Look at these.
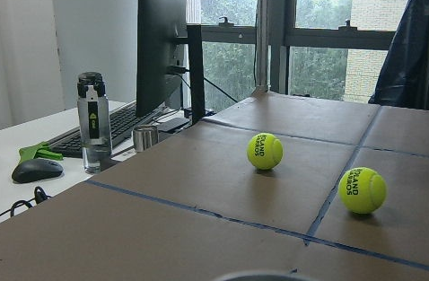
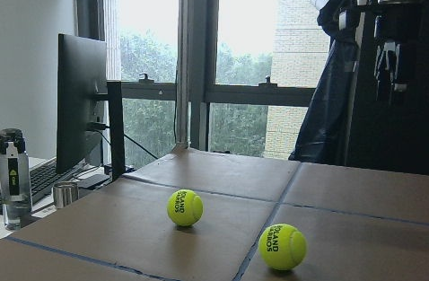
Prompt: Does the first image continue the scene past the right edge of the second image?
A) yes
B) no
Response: B) no

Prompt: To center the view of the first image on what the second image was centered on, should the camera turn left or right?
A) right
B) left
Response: A) right

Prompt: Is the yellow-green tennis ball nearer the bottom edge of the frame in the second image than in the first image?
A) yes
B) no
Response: A) yes

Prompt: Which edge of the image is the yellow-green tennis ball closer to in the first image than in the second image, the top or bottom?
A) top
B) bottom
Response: A) top

